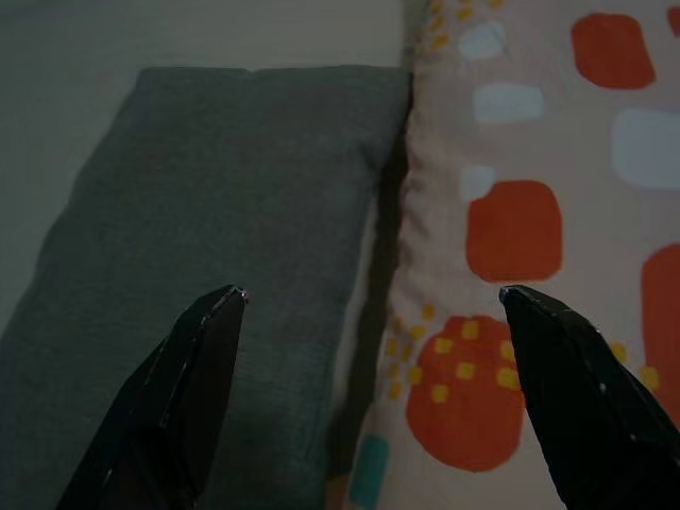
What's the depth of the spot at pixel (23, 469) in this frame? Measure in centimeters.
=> 24.6 cm
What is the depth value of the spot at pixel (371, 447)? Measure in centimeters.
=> 23.1 cm
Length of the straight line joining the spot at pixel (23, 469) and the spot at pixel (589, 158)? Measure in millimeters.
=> 364 mm
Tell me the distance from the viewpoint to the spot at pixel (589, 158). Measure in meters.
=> 0.238 m
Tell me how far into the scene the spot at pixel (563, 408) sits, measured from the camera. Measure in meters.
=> 0.082 m
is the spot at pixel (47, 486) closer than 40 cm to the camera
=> yep
